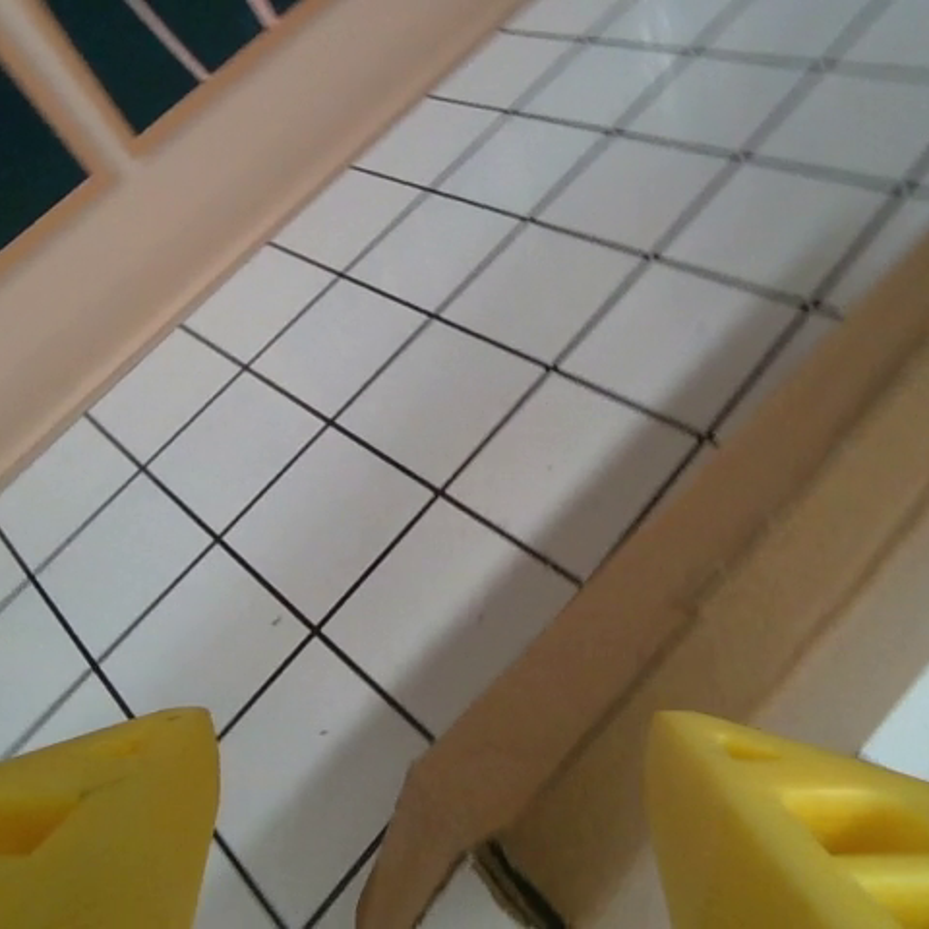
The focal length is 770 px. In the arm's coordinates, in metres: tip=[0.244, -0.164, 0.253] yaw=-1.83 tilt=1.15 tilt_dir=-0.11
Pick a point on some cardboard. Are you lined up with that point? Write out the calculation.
Cardboard: at (751, 571)
Spot straight below the gripper: (534, 852)
Gap right in the picture: about 0.049 m
Gap up in the picture: about 0.047 m
Picture right, in the arm's axes = (cos(yaw), sin(yaw)) = (cos(-1.83), sin(-1.83)) = (-0.256, -0.967)
Picture up, in the arm's axes = (-sin(yaw), cos(yaw)) = (0.967, -0.256)
Move = gap right * picture right + gap up * picture up = 0.049 * (-0.256, -0.967) + 0.047 * (0.967, -0.256) = (0.033, -0.059) m
Goal = tip + move = (0.244, -0.164) + (0.033, -0.059) = (0.277, -0.223) m
Distance to move = sqrt(0.033^2 + (-0.059)^2) = 0.068 m
Lined up (within 0.02 m)? 0.068 >= 0.02, so no
